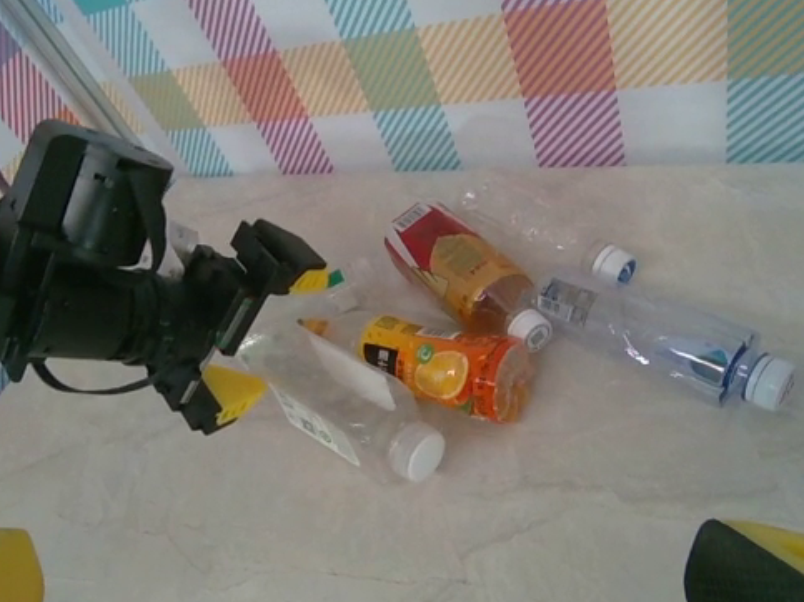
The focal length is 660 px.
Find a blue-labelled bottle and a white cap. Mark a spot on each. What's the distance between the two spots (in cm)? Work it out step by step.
Blue-labelled bottle: pixel (706, 353), depth ≈ 42.6 cm
White cap: pixel (769, 381), depth ≈ 39.8 cm
Offset across the image ≈ 2.9 cm
Depth offset = 42.6 - 39.8 = 2.8 cm
Distance = sqrt(offset across the image^2 + depth offset^2) = sqrt(2.9^2 + 2.8^2) = 4.0 cm
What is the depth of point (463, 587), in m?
0.430
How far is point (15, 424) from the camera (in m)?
0.737
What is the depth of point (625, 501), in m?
0.425
